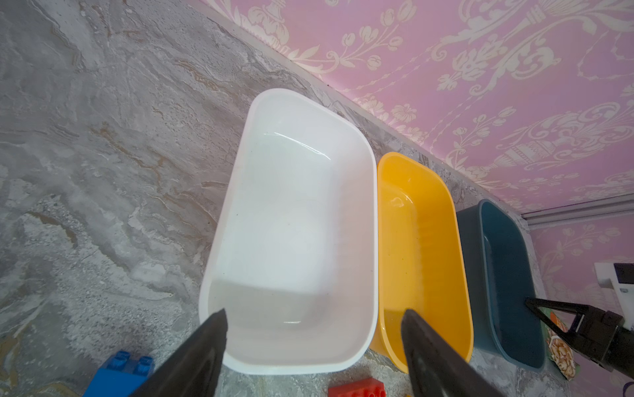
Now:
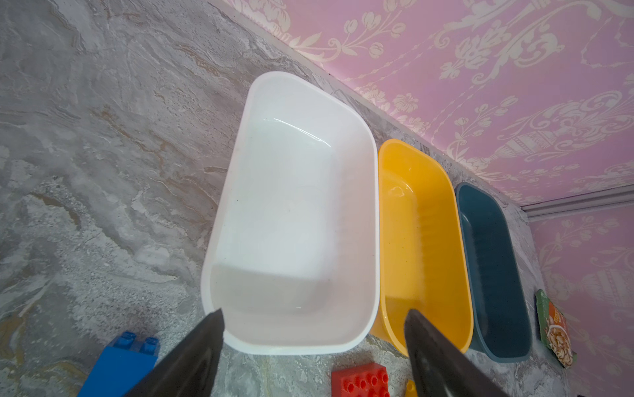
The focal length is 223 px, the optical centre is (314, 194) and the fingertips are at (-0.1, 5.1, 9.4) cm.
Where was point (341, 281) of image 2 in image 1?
[340, 295]
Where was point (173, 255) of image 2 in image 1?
[169, 271]
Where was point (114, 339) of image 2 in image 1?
[108, 358]
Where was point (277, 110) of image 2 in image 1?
[278, 125]
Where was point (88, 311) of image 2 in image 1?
[83, 330]
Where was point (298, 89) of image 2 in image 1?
[299, 105]
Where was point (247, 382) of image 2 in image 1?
out of view
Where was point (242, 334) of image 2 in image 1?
[239, 353]
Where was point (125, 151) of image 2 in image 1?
[123, 167]
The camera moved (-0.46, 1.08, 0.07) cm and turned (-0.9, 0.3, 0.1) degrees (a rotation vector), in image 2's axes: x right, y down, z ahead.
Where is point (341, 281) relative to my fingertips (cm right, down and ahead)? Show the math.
Same point in image 1: (340, 295)
Lens distortion: small, but non-square pixels can throw off triangulation
Estimated depth ~ 26.2 cm
Right of the camera ~ 3.2 cm
Down from the camera ~ 9.5 cm
From the fingertips = (right, down, depth) - fingertips = (3.2, 9.5, 26.2) - (-0.1, 5.1, 9.4) = (3.3, 4.4, 16.8) cm
Between the fingers? no
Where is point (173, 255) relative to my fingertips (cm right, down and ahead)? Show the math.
Same point in image 1: (169, 271)
Lens distortion: small, but non-square pixels can throw off triangulation
Estimated depth ~ 19.9 cm
Right of the camera ~ -12.6 cm
Down from the camera ~ 5.1 cm
From the fingertips = (right, down, depth) - fingertips = (-12.6, 5.1, 19.9) - (-0.1, 5.1, 9.4) = (-12.5, 0.0, 10.5) cm
Between the fingers? no
